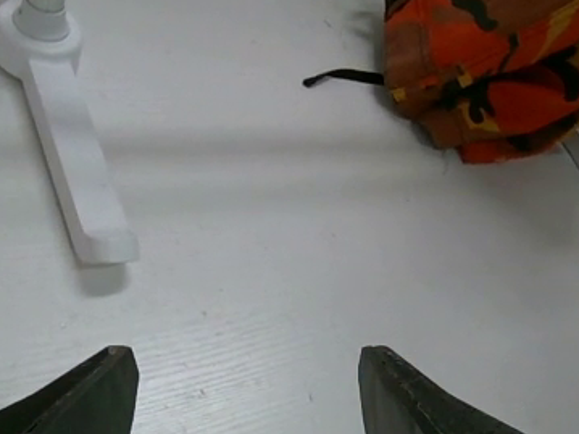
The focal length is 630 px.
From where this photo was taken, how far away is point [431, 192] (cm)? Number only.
53.3
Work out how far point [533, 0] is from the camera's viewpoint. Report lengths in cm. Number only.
48.0
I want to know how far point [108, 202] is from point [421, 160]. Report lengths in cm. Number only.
28.6
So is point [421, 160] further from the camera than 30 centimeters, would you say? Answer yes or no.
Yes
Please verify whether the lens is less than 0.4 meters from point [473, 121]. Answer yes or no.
No
